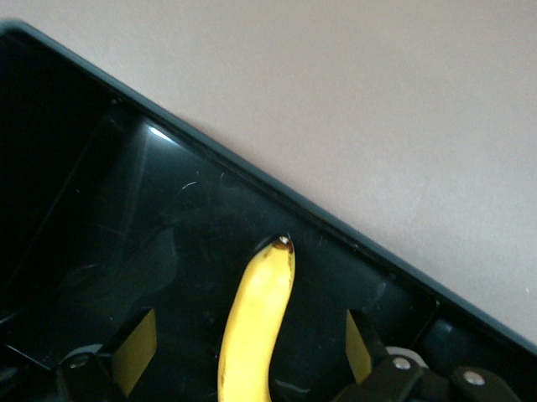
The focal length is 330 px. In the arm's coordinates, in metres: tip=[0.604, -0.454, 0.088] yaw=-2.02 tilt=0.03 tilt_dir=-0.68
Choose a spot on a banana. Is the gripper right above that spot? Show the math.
Banana: pixel (262, 297)
Where the gripper would land: (255, 292)
Gap right in the image ~ 0.005 m
Gap up in the image ~ -0.003 m
Image right, in the arm's axes = (cos(yaw), sin(yaw)) = (cos(-2.02), sin(-2.02)) = (-0.434, -0.901)
Image up, in the arm's axes = (-sin(yaw), cos(yaw)) = (0.901, -0.434)
Move = gap right * image right + gap up * image up = 0.005 * (-0.434, -0.901) + (-0.003) * (0.901, -0.434) = (-0.005, -0.003) m
Target = tip + move = (0.604, -0.454) + (-0.005, -0.003) = (0.599, -0.457) m
Length of the move = sqrt((-0.005)**2 + (-0.003)**2) = 0.006 m
Lined up (within 0.02 m)? 0.006 < 0.02, so yes
